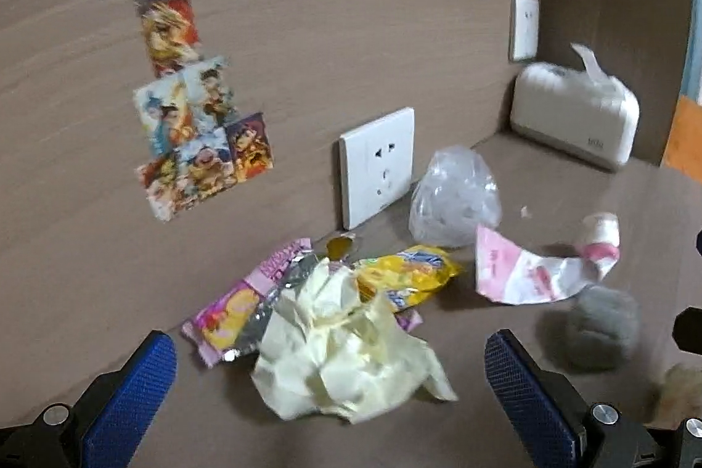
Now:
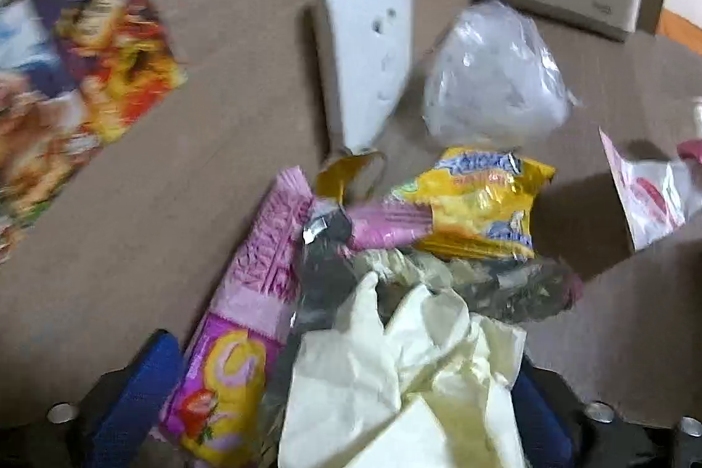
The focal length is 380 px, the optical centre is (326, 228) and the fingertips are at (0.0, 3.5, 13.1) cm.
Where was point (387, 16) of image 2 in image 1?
[388, 148]
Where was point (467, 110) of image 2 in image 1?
[434, 221]
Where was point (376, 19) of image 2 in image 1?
[379, 149]
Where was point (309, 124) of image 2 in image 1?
[329, 199]
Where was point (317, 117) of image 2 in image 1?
[336, 195]
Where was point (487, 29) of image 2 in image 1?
[450, 167]
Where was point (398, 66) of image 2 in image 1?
[396, 176]
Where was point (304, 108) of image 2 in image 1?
[330, 189]
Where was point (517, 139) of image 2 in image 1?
[467, 239]
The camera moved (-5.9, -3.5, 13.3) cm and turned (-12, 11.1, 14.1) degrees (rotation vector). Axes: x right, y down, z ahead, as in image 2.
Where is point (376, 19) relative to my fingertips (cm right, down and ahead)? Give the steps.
In image 1: (379, 149)
Lens distortion: large, but it mostly cancels out here
Corrected for the turn = (379, 149) rotated by (12, -11.1, -14.1) degrees = (274, 60)
Parallax in x = 274 - 376 = -102 px
Pixels from centre = 274 - 326 = -52 px
Depth = (focal length * move right - pixels from centre * move ahead) / parallax = (380 * (-5.9) - (-52) * 13.3) / (-102) = (-2242 - (-691.6)) / (-102) = -1550.4 / (-102) = 15.2 cm
Right of the camera: about 2.3 cm
Down from the camera: about -9.5 cm
From the fingertips = (right, down, depth) - fingertips = (2.3, -9.5, 15.2) - (0.0, 3.5, 13.1) = (2.3, -13.0, 2.1) cm
If I closed now, would that point be between the fingertips? no
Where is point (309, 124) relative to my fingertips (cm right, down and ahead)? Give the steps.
In image 1: (329, 199)
Lens distortion: small
Corrected for the turn = (329, 199) rotated by (12, -11.1, -14.1) degrees = (236, 125)
Parallax in x = 236 - 309 = -73 px
Pixels from centre = 236 - 326 = -90 px
Depth = (focal length * move right - pixels from centre * move ahead) / parallax = (380 * (-5.9) - (-90) * 13.3) / (-73) = (-2242 - (-1197)) / (-73) = -1045 / (-73) = 14.3 cm
Right of the camera = (x - centre x) * depth / focal length = (309 - 326) * 14.3 / 380 = -0.6 cm
Down from the camera = (y - centre y) * depth / focal length = (124 - 228) * 14.3 / 380 = -3.9 cm
From the fingertips = (right, down, depth) - fingertips = (-0.6, -3.9, 14.3) - (0.0, 3.5, 13.1) = (-0.6, -7.4, 1.2) cm
If I closed now, would that point be between the fingertips? no
